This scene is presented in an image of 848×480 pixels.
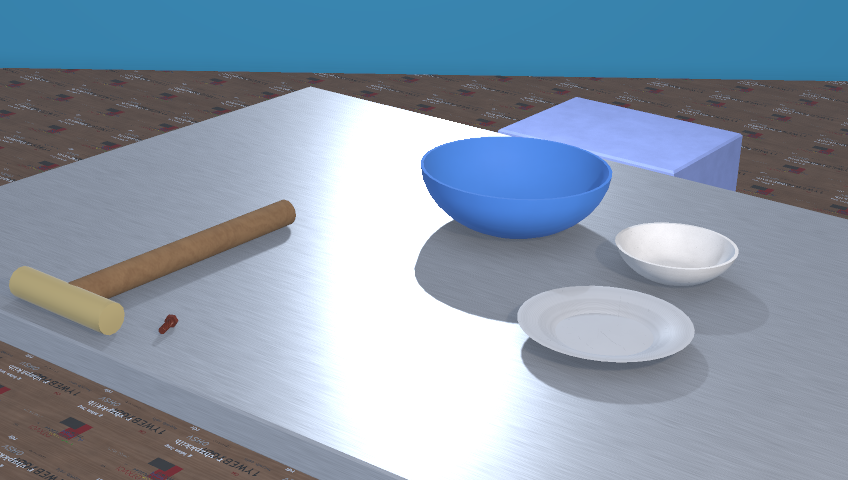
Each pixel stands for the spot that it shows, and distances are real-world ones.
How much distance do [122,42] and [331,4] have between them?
2.267 ft

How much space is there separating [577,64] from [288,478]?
2669 millimetres

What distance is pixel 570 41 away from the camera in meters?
4.719

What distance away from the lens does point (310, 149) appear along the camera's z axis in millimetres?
1565

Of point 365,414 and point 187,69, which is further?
point 187,69

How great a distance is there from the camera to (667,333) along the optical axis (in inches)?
44.95

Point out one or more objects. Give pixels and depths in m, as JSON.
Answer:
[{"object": "plate", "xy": [605, 324], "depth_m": 1.167}, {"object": "bowl", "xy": [515, 179], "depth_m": 1.437}]

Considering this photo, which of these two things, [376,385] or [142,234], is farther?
[142,234]

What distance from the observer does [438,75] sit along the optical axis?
4.723 meters

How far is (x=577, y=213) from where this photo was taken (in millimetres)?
1305

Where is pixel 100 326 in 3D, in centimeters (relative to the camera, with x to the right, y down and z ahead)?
(-25.4, 6.8, 111.5)

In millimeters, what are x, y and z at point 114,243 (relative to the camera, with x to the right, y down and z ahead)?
(-283, 3, 1299)

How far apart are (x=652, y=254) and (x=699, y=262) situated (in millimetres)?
43

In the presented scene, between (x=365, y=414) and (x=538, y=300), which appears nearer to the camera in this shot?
(x=365, y=414)

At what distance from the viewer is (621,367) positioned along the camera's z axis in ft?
3.626

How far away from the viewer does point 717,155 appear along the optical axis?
258.8 cm

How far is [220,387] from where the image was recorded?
1.052 metres

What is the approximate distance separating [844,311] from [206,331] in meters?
0.541
